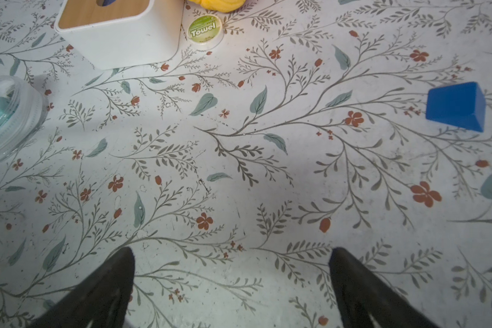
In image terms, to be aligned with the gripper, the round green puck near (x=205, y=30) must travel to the right.
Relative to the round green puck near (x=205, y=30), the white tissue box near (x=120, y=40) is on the left in the image.
